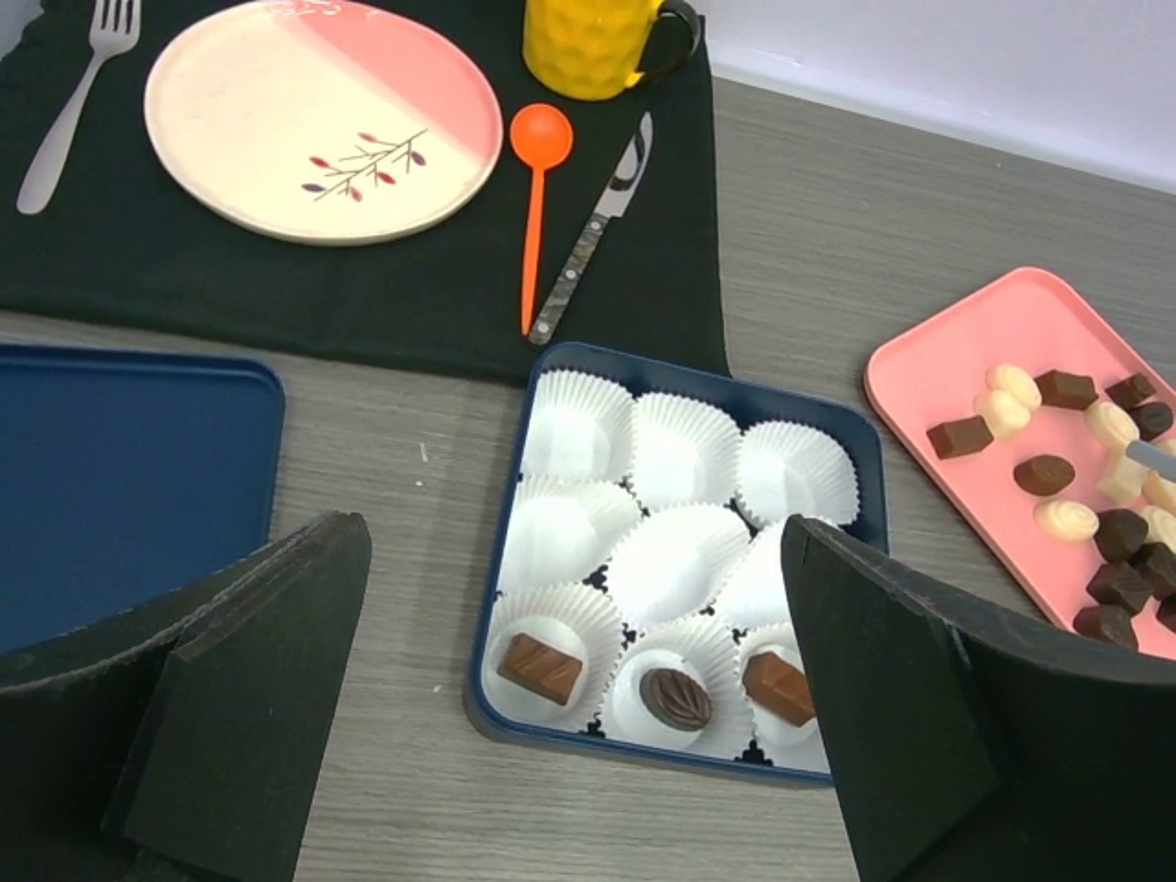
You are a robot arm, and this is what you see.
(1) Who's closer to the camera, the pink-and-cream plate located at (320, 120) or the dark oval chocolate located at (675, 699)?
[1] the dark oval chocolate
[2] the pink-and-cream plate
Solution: [1] the dark oval chocolate
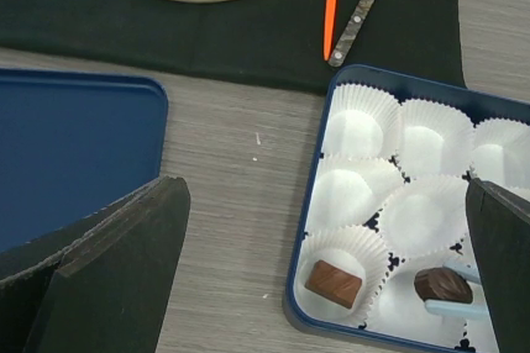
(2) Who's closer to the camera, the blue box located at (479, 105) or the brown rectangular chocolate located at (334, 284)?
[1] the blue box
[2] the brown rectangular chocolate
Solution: [2] the brown rectangular chocolate
